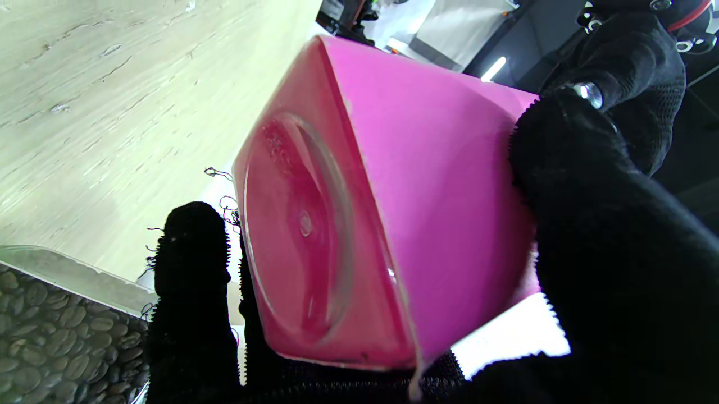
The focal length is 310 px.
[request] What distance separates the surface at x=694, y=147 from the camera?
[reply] 207.8 cm
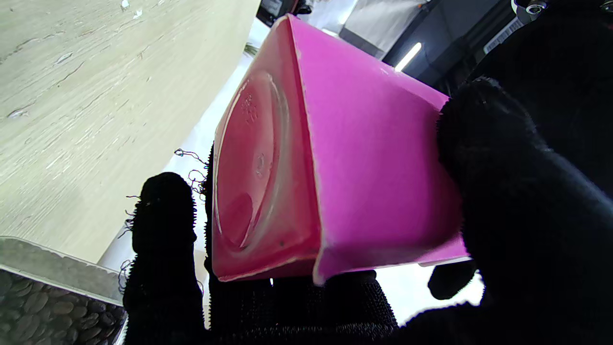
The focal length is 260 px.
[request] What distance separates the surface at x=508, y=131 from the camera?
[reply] 5.7 cm
